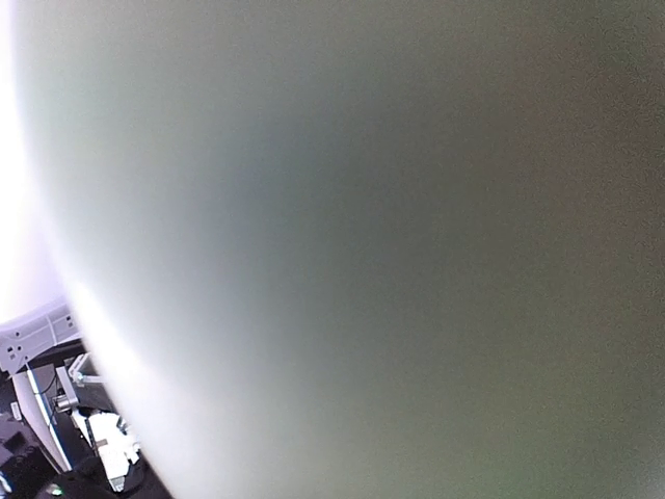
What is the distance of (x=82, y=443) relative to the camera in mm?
784

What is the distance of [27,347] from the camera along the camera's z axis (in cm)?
34.3

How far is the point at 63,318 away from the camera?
40.8 cm
